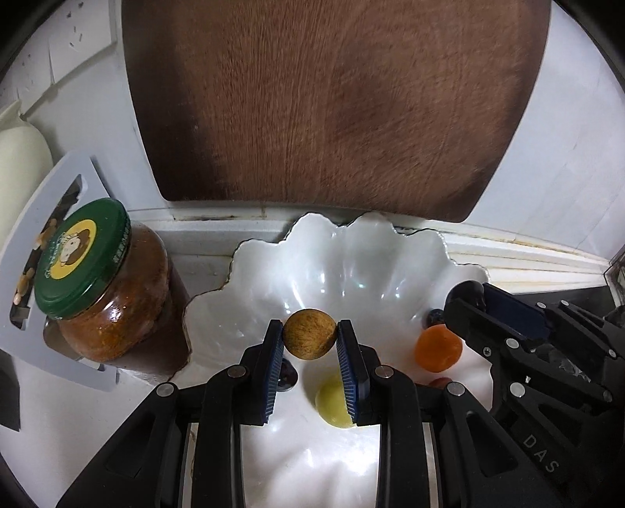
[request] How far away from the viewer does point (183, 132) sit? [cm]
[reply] About 12.5 centimeters
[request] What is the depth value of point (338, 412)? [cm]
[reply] About 14.3 centimeters
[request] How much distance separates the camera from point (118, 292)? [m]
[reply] About 0.099 meters
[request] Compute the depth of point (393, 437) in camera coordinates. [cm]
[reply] About 4.8 centimeters
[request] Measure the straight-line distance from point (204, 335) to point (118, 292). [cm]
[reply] About 7.1 centimeters
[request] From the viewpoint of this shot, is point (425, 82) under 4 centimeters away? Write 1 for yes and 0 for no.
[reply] 0
